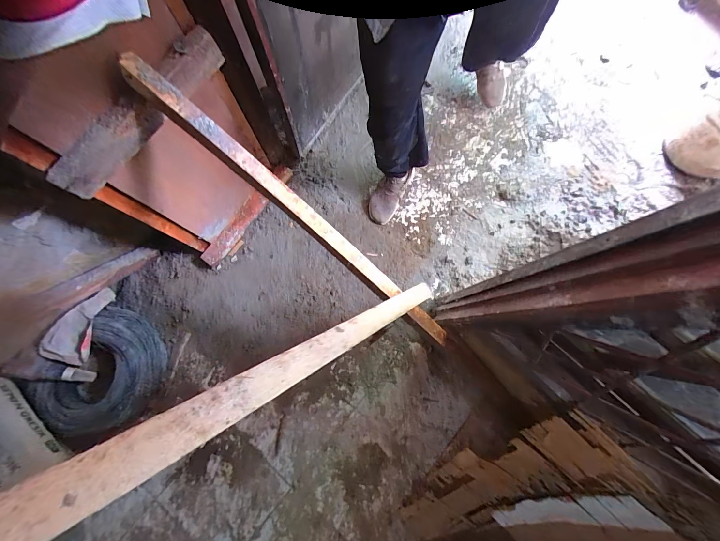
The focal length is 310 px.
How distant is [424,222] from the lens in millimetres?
1173

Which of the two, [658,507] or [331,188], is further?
[331,188]

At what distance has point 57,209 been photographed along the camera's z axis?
81.3 centimetres

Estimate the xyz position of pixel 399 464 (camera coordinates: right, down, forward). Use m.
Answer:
(0.128, 0.618, 0.984)

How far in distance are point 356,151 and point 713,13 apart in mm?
1612

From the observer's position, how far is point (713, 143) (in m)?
1.031

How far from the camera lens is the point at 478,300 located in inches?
26.19

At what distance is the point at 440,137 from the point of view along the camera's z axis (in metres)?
1.235

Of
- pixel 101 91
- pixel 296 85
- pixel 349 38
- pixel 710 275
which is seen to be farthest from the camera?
pixel 349 38

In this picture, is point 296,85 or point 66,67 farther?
point 296,85

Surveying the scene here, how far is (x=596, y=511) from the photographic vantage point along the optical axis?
23.73 inches

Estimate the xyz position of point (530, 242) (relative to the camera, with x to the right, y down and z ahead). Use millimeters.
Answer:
(639, -105, 1154)

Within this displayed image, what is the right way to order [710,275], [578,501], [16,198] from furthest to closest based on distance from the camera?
[16,198] > [578,501] > [710,275]

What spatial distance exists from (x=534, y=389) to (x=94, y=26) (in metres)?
0.865

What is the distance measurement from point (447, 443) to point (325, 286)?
2.127ft

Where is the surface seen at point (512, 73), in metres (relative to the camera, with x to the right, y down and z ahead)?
(0.630, -0.811, 1.270)

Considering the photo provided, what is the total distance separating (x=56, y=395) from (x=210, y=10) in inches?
44.88

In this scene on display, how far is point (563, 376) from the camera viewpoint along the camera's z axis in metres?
0.626

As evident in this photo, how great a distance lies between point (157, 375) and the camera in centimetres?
100.7

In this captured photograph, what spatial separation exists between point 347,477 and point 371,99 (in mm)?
1078

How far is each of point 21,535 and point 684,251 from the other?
443mm

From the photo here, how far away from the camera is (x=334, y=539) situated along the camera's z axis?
93.4cm

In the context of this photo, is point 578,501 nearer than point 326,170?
Yes
